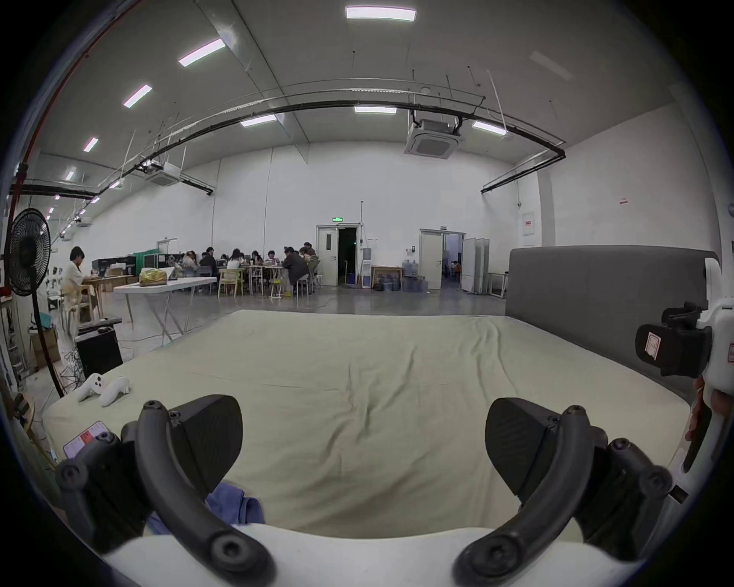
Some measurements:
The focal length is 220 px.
From this vantage point, how far off is the surface at (476, 187)? [metres] No need to be exact.

7.0 m

What depth would a depth sensor at the camera report for the surface at (360, 389)? [metres] No need to be exact.

0.6 m

Find the real distance, not the image one, between the surface at (360, 389) and the surface at (474, 228). [metres] No need to be exact.

8.2 m

camera distance: the surface at (271, 167) less than the surface at (448, 311)? Write 1 for yes and 0 for no.

0

For this image, determine the depth of the surface at (316, 208). [metres] No need to be exact.

7.1 m

Determine the distance from the surface at (316, 208) to the surface at (271, 167). [metres] No need to be exact.

2.6 m

